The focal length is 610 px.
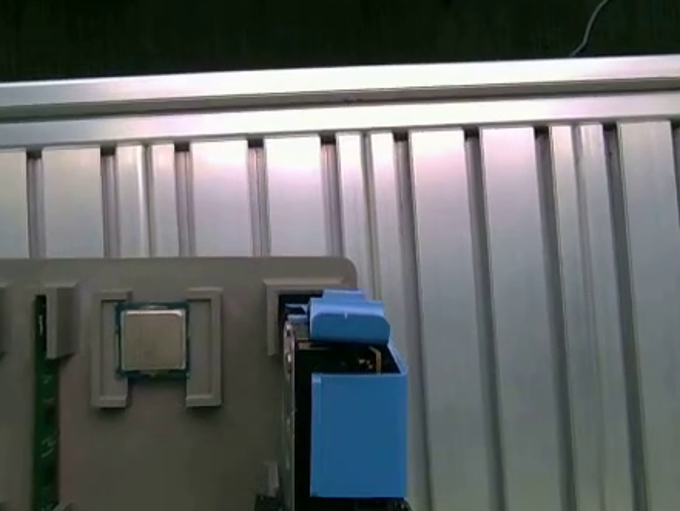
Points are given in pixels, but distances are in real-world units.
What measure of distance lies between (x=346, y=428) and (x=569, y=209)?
10.34 inches

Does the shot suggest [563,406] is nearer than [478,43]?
Yes

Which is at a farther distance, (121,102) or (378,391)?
(121,102)

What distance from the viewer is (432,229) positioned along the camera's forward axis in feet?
1.099

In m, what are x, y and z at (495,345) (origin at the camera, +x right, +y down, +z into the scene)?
(0.083, 0.048, 0.334)

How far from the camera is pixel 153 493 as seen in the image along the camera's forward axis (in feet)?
0.988

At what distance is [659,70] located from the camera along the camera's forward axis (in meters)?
0.353

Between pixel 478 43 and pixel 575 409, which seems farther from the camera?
pixel 478 43

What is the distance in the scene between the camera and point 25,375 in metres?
0.296

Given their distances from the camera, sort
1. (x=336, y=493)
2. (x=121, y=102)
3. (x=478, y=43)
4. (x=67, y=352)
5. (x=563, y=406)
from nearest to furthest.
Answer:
(x=336, y=493) < (x=67, y=352) < (x=121, y=102) < (x=563, y=406) < (x=478, y=43)

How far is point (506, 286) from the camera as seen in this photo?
0.338m

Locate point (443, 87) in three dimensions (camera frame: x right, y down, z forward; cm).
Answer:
(5.6, -9.2, 33.8)

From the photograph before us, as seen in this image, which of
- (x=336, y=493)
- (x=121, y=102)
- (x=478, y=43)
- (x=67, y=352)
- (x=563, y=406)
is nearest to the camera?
(x=336, y=493)

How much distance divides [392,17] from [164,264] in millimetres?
1003

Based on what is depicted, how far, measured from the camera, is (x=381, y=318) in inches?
5.23

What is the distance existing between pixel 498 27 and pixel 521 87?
0.953 meters

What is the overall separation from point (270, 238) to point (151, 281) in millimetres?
65

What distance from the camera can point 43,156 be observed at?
310 millimetres

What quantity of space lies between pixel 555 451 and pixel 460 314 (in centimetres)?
9.1

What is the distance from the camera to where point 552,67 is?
0.346 meters

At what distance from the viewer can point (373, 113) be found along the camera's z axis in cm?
33.3

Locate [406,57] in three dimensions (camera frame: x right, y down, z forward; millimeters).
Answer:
(125, -378, 1178)

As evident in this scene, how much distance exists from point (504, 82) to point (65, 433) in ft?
0.977
